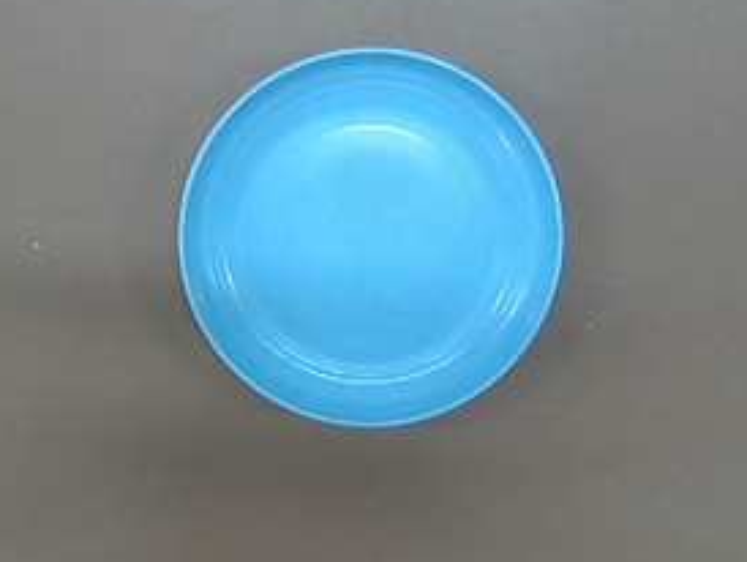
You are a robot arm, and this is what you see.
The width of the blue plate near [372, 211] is 19.7cm.
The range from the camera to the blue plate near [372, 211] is 55.7cm.
